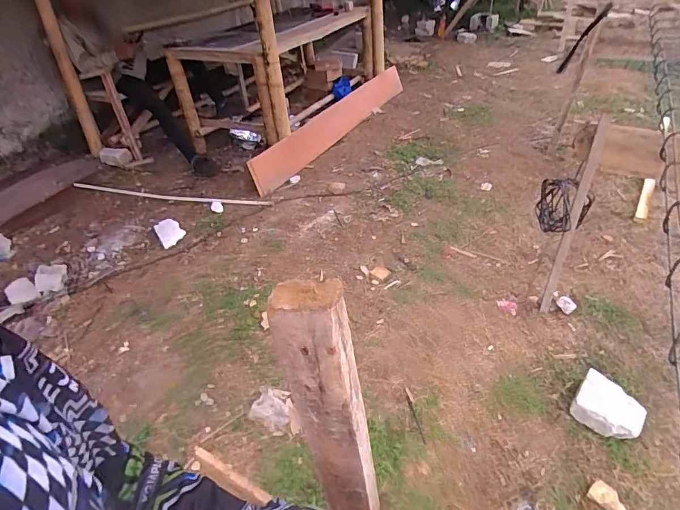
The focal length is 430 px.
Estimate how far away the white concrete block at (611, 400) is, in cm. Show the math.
Edges: (577, 390), (642, 431)
Actual span ≈ 26.5 cm
Apparent span = √((642 - 577)² + (431 - 390)²) = 77 px
Depth = focal length × actual span / apparent span = 430 × 26.5 / 77 = 148.0 cm
